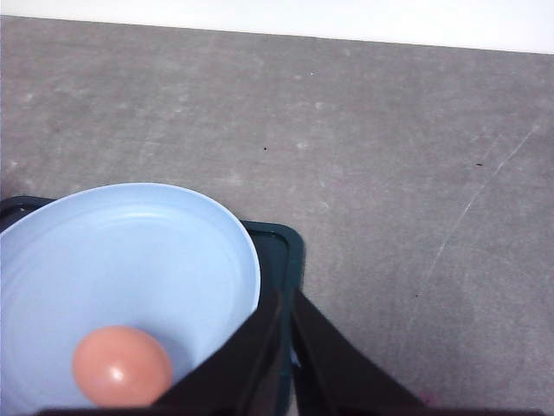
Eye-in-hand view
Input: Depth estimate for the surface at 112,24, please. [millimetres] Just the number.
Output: 620
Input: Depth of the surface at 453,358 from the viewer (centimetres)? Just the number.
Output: 26.7
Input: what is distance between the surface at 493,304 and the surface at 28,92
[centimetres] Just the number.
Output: 54.5
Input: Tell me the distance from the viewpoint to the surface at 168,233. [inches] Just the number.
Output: 12.6
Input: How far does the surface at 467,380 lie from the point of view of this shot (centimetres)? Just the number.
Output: 25.7
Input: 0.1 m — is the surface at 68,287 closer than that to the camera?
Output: Nope.
